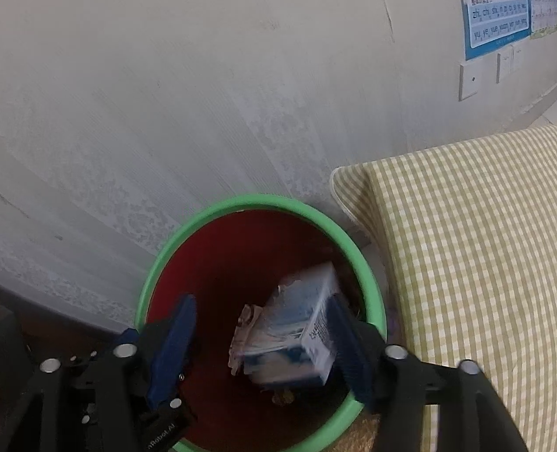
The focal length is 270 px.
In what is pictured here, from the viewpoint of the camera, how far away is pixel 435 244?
0.649ft

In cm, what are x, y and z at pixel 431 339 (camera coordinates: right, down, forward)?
(11.4, 8.2, 16.3)

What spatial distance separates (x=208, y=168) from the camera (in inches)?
14.40

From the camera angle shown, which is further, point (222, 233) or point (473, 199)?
point (222, 233)

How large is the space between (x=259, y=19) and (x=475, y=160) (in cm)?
27.2

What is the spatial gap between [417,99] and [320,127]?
210mm

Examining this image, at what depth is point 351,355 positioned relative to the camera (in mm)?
83

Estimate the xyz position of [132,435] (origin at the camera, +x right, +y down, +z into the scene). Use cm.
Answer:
(-3.2, 4.7, 4.0)

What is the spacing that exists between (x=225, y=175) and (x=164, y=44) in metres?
0.209

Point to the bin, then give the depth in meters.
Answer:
(259, 202), 0.249 meters

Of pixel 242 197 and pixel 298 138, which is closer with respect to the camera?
pixel 242 197

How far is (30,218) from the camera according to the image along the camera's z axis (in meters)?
0.282

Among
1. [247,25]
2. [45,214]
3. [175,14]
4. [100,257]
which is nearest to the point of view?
[175,14]

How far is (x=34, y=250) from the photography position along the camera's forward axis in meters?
0.323

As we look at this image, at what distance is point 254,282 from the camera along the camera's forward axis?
366mm

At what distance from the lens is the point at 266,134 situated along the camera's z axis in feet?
1.185

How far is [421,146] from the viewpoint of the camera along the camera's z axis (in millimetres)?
506

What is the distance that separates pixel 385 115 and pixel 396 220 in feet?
0.894

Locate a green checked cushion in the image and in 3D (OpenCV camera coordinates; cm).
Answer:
[479, 243], at (17.0, 1.4, 18.2)
